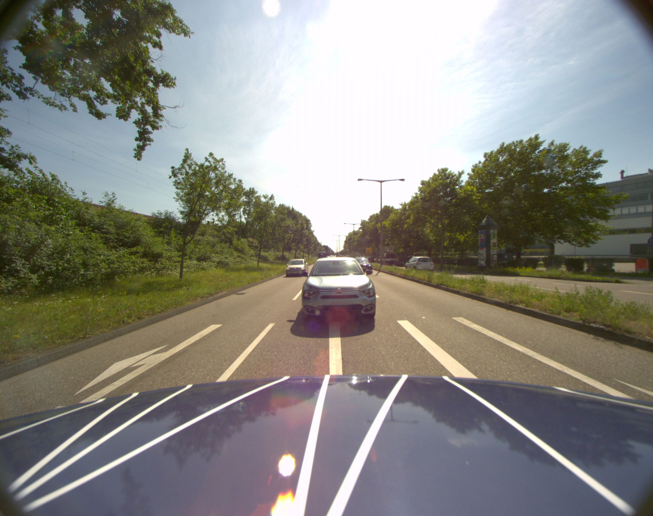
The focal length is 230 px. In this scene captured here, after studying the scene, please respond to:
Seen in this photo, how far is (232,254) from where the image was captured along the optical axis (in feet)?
84.8

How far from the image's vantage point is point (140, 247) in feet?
51.2

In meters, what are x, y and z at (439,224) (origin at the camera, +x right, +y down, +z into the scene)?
(14.62, -4.66, 30.00)

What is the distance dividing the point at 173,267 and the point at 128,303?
8194 millimetres

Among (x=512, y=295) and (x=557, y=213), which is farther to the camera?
(x=557, y=213)

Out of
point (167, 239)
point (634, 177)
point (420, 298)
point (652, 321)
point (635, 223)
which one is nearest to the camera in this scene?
point (652, 321)

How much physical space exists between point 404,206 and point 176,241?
36194 millimetres

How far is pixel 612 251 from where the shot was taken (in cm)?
6043

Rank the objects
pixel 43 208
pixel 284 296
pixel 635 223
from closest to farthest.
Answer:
pixel 284 296 < pixel 43 208 < pixel 635 223

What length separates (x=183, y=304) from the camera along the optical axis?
7581 millimetres

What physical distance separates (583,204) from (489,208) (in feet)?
29.4

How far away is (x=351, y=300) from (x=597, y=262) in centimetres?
3036

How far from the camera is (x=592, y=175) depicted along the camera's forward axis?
79.8 feet

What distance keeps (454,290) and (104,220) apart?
2055 cm

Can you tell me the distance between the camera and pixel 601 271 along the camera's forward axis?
70.3ft

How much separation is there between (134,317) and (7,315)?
9.14ft

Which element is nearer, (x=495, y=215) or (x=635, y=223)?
(x=495, y=215)

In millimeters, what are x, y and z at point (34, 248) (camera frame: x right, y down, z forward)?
(-11618, -494, 9091)

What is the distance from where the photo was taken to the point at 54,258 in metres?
9.84

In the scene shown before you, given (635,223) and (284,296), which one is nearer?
(284,296)

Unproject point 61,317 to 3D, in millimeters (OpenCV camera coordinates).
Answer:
(-6959, 1496, 6003)

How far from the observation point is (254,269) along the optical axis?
23695 mm

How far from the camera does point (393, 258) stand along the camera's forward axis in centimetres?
3874
